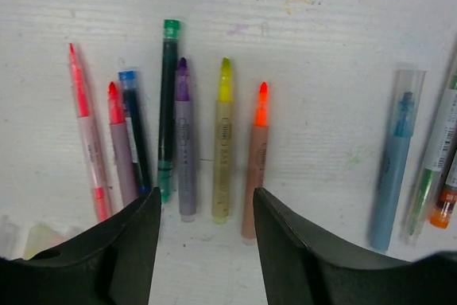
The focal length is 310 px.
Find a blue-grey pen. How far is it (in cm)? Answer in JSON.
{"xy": [410, 80], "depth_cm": 18.1}
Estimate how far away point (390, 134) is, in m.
0.187
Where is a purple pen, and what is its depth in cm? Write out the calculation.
Pixel: (182, 100)
Edges: (181, 58), (188, 221)
Size in pixels = sqrt((188 - 181)^2 + (221 - 58)^2) = 163 px
Physical size: about 10.8 cm
Distance = focal length * physical size / size in pixels = 310 * 10.8 / 163 = 20.5 cm
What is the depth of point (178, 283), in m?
0.228
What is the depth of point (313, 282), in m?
0.064
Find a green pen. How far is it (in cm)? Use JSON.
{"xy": [443, 128], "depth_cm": 17.9}
